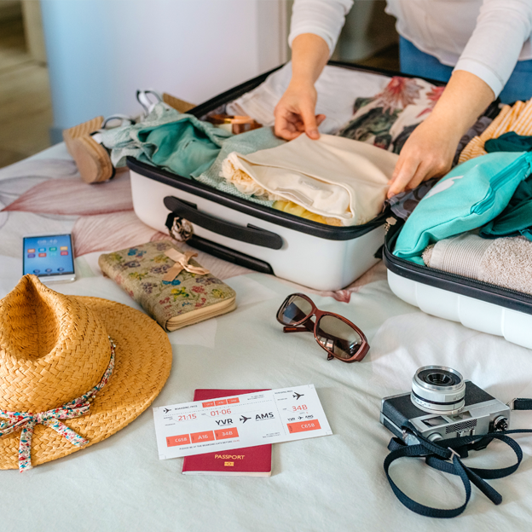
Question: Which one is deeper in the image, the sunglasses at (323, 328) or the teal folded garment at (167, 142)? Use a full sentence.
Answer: Between the teal folded garment at (167, 142) and the sunglasses at (323, 328), the one lying at greater depth is the teal folded garment.

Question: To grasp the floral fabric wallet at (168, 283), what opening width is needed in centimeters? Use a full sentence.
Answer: Measured across, the floral fabric wallet at (168, 283) comes to 9.3 centimeters.

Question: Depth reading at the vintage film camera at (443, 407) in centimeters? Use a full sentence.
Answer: Relative to the camera, the vintage film camera at (443, 407) sits at a depth of 88.5 centimeters.

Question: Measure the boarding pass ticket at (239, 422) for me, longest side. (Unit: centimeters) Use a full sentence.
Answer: Lengthwise, the boarding pass ticket at (239, 422) comes in at around 18.1 centimeters.

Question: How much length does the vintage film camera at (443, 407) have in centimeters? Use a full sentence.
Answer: The longest side of the vintage film camera at (443, 407) is approximately 13.1 centimeters.

